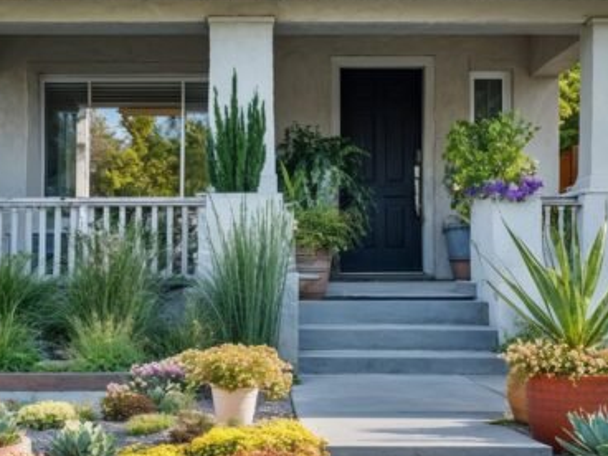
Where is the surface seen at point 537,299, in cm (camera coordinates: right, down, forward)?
(201, 62, 915)

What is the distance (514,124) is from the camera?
10.2 m

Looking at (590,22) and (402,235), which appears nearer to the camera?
(590,22)

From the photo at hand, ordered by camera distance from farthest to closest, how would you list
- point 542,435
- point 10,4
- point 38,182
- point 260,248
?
point 38,182 > point 10,4 > point 260,248 > point 542,435

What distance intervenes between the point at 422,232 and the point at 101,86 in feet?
13.9

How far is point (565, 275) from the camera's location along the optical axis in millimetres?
6592

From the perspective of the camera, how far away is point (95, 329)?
8.37 m

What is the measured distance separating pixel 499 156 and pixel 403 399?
3.11 metres

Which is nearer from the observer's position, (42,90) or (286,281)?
(286,281)

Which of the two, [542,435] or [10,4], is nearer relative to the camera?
[542,435]

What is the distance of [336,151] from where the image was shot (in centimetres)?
1181

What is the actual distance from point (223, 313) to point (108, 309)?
105 centimetres

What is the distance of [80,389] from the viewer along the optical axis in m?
7.87

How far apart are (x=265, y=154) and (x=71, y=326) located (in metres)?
2.42

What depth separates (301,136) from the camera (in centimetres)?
1194

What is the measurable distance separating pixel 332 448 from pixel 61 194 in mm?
7641

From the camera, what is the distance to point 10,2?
32.9 ft

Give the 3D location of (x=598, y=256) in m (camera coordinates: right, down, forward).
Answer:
(1.87, 0.19, 6.75)

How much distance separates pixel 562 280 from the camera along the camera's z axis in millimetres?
6622

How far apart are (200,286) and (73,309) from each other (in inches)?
45.5

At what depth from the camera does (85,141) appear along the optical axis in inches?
493

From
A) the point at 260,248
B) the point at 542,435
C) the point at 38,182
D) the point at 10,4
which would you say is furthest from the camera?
the point at 38,182

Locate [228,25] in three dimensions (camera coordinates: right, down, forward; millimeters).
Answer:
(-751, -1992, 10235)
